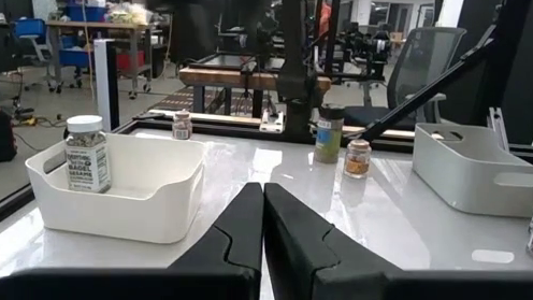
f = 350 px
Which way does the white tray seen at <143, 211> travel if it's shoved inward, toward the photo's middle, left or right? right
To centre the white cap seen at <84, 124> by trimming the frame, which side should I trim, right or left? right
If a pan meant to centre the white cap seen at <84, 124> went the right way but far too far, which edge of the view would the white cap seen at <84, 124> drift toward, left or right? right
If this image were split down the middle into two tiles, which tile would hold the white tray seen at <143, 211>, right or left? left
